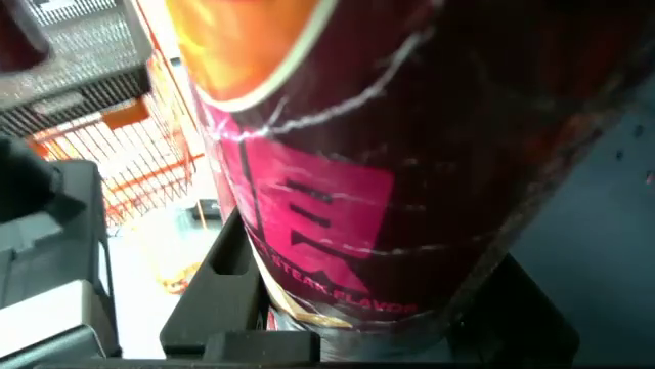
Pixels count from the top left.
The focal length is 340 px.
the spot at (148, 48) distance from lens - 61.7 cm
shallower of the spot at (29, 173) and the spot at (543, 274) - the spot at (543, 274)
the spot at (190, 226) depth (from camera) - 140.4 cm
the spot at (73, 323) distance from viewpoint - 32.0 cm
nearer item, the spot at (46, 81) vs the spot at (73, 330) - the spot at (73, 330)
